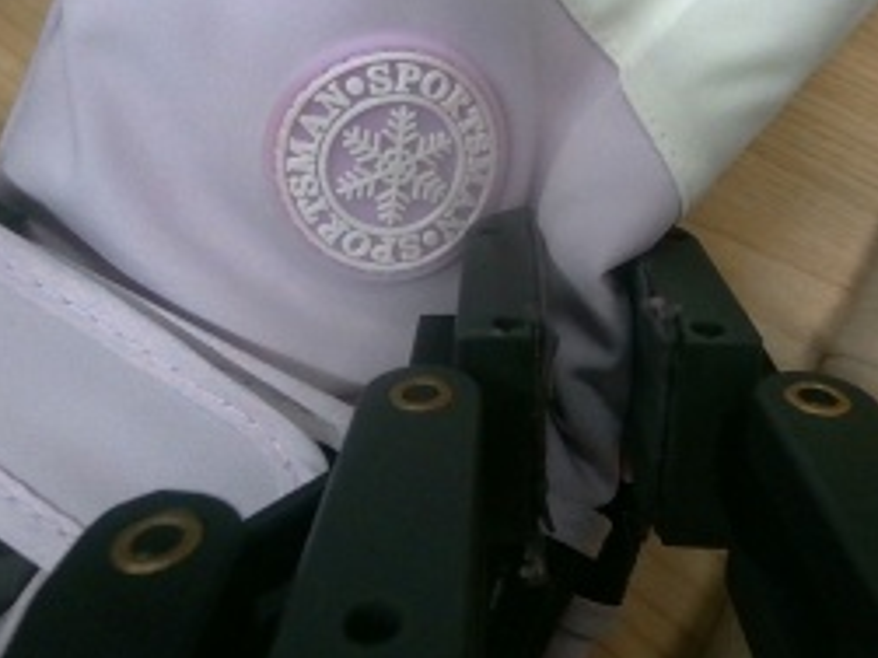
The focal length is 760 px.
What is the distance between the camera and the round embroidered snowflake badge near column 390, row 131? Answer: 3.4 inches
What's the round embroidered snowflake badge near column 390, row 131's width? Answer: 1.0 inches
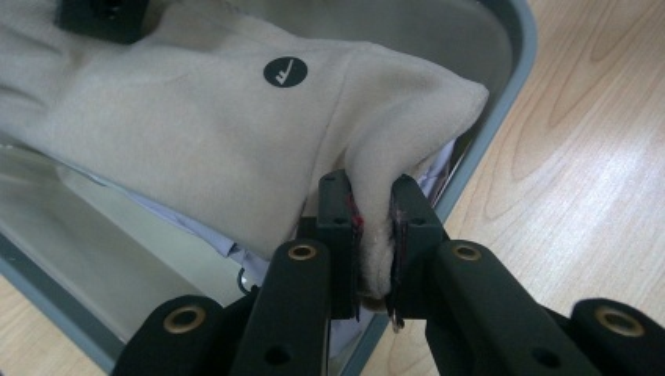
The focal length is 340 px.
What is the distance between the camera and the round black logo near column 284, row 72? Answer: 5.0 inches
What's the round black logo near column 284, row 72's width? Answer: 0.6 inches
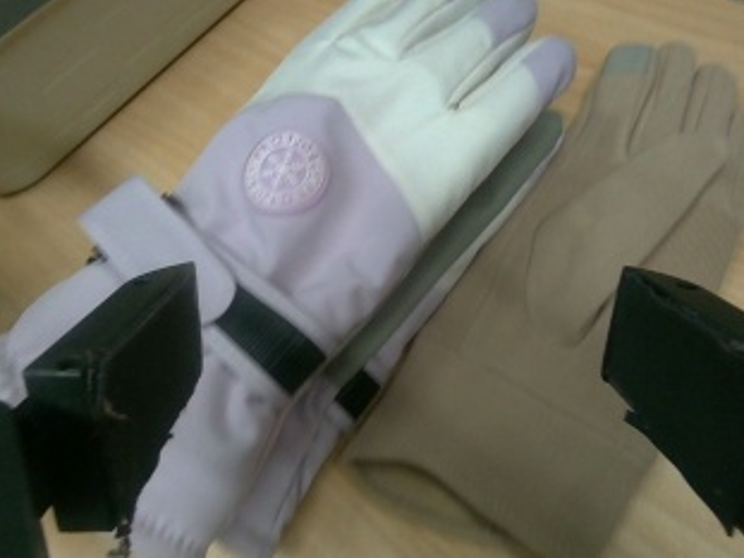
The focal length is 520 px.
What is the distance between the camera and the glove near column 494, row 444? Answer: 6.9 inches
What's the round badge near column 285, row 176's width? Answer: 1.1 inches
